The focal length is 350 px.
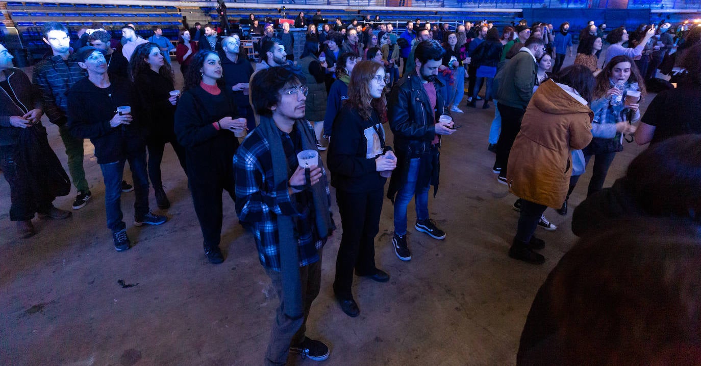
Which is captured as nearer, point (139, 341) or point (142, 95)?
point (139, 341)

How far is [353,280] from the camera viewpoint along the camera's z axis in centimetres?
309

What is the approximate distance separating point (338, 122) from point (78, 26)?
16.7 m

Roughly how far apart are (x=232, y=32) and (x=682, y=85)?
1570 cm

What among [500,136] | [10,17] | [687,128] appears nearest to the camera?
[687,128]

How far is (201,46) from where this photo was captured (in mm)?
7949

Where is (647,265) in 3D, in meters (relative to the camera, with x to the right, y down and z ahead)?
(0.51, 0.14, 0.61)

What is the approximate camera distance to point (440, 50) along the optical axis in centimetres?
280

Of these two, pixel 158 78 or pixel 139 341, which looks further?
pixel 158 78

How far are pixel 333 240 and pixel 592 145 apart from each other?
2.72 metres

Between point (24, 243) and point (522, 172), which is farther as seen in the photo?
point (24, 243)

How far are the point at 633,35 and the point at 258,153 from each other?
974cm

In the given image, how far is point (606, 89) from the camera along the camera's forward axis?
327 centimetres

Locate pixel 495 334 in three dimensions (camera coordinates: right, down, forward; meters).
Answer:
(1.05, 1.10, 2.56)

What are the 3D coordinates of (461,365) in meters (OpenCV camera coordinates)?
(0.73, 1.20, 2.33)

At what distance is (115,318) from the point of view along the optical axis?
8.86ft

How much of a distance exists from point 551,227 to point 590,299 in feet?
11.7

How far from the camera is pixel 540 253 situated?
11.3ft

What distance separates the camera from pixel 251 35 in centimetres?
1478

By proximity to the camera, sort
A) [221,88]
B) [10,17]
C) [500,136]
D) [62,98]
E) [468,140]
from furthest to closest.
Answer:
[10,17], [468,140], [500,136], [62,98], [221,88]

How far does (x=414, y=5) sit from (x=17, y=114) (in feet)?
84.5

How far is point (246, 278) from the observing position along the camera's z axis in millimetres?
3131

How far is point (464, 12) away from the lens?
24969mm
